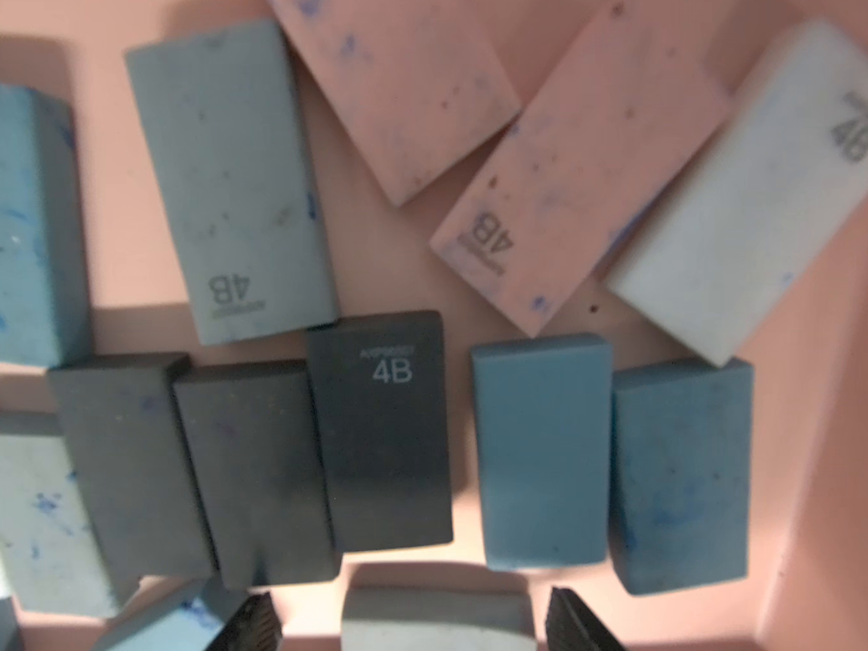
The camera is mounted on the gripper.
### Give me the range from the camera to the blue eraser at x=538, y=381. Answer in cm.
7.9 cm

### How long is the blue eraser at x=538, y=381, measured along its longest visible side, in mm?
46 mm

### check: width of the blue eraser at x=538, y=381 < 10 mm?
no

